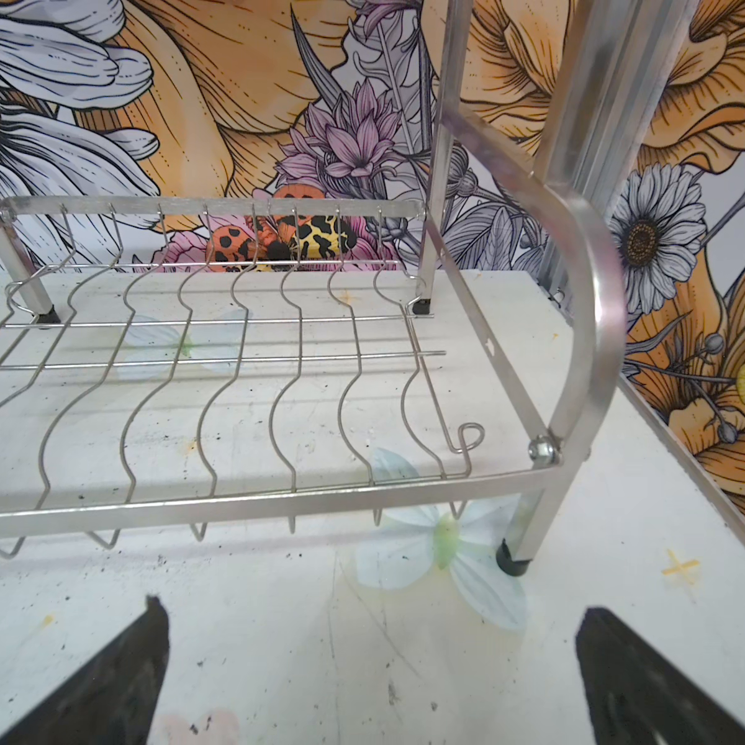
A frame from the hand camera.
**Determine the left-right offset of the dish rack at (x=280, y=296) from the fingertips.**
Left 9.6 cm

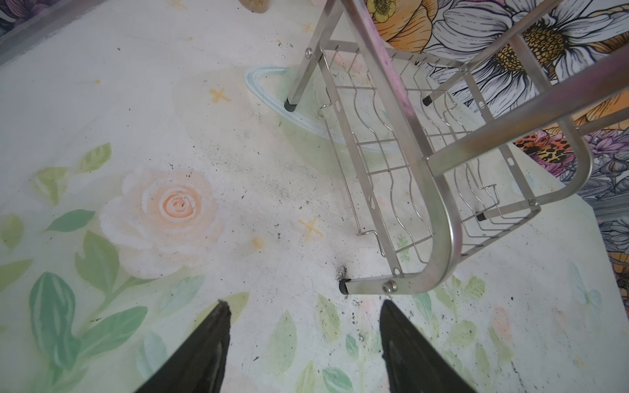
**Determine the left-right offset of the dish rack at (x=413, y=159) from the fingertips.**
Right 6.5 cm

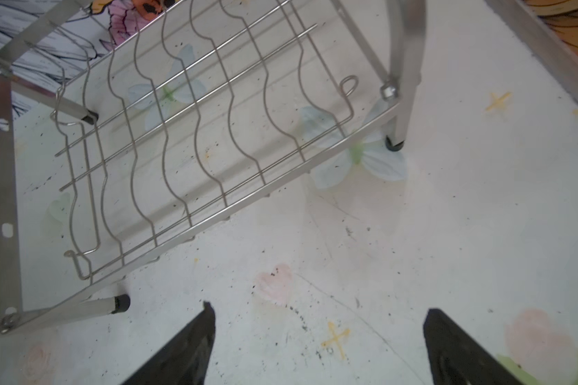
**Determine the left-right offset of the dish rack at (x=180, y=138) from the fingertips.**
Left 16.7 cm

